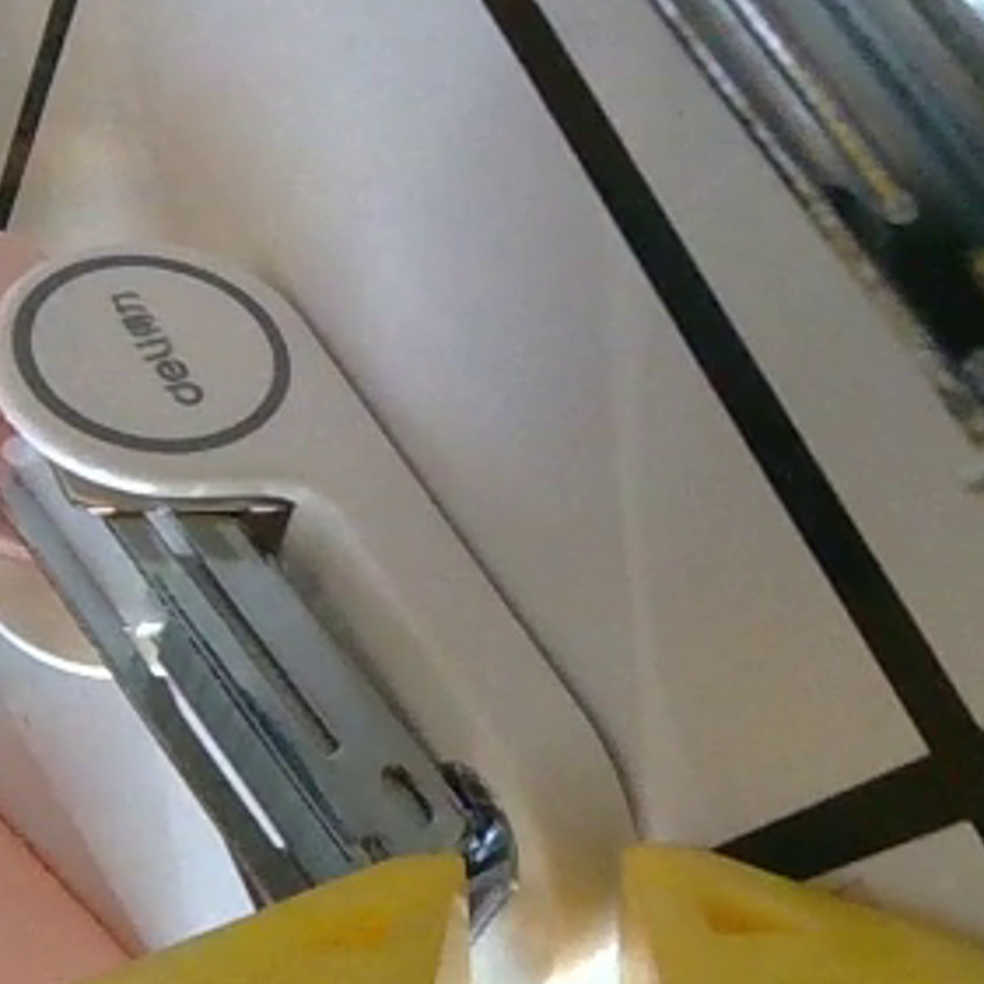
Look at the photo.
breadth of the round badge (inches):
0.8
